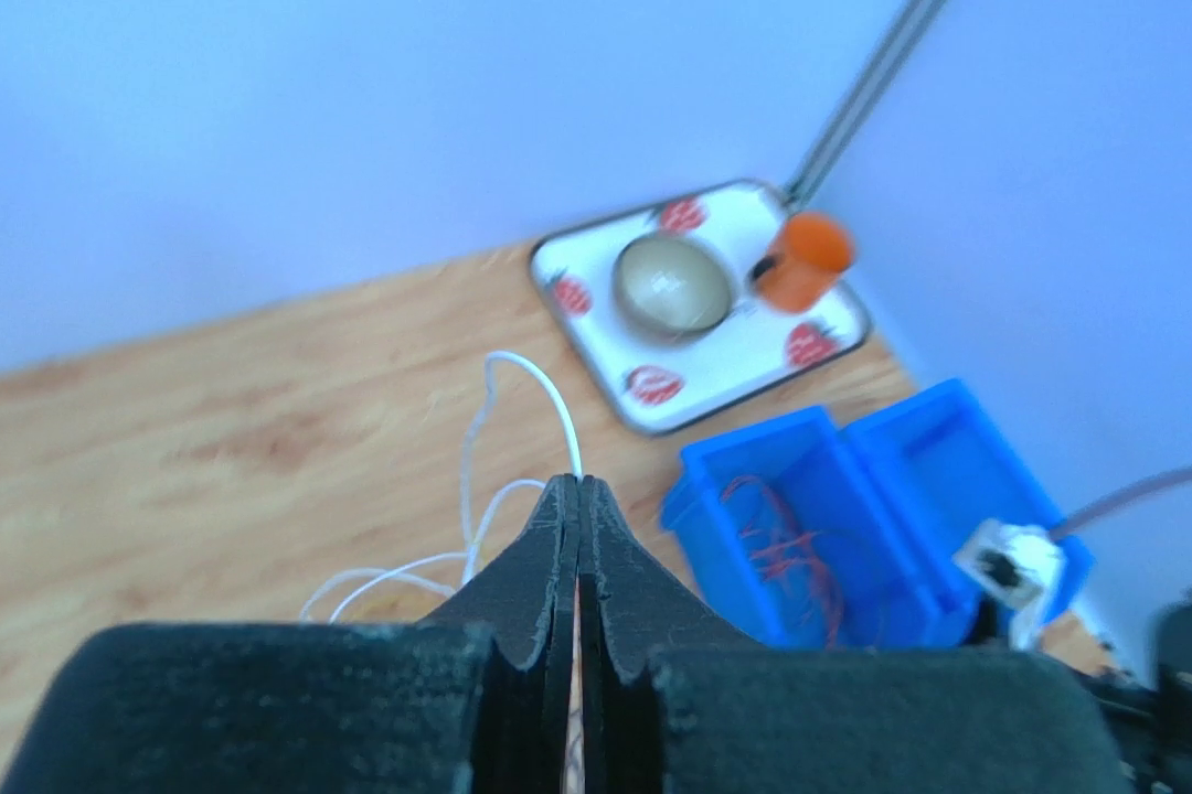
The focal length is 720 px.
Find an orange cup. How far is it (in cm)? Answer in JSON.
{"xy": [805, 263], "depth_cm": 81.5}
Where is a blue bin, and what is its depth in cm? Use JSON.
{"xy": [861, 497], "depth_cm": 62.2}
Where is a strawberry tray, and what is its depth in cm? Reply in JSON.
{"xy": [594, 274], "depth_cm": 80.7}
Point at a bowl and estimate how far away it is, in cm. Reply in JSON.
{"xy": [672, 281], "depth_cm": 78.4}
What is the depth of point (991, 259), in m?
0.780
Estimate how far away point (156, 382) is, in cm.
64.7
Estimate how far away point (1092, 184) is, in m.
0.668
